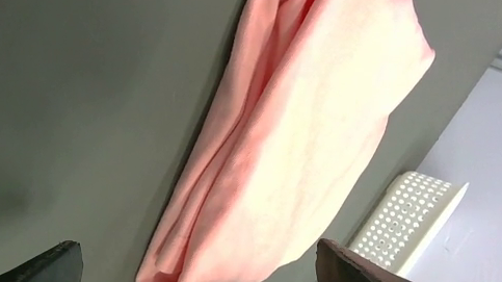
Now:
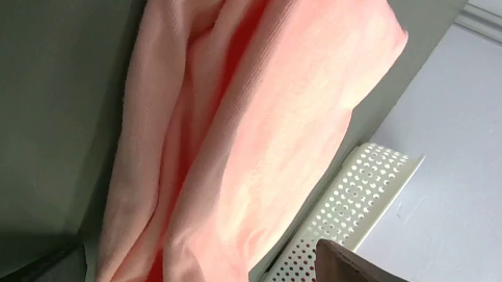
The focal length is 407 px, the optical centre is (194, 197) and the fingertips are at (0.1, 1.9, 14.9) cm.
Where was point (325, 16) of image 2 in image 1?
[367, 5]
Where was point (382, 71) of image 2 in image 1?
[413, 81]
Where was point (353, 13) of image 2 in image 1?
[389, 10]
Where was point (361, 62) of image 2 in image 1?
[395, 60]
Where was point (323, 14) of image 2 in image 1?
[365, 2]
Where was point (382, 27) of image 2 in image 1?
[411, 32]
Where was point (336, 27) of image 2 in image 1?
[374, 17]
